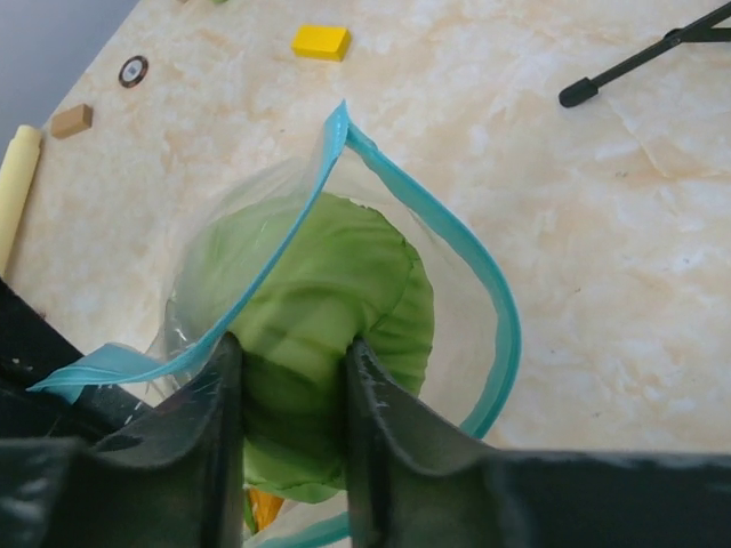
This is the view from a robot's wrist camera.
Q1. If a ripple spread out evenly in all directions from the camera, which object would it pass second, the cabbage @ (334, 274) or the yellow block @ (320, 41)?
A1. the yellow block

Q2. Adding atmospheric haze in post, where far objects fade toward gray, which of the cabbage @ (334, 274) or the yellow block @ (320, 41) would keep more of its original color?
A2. the cabbage

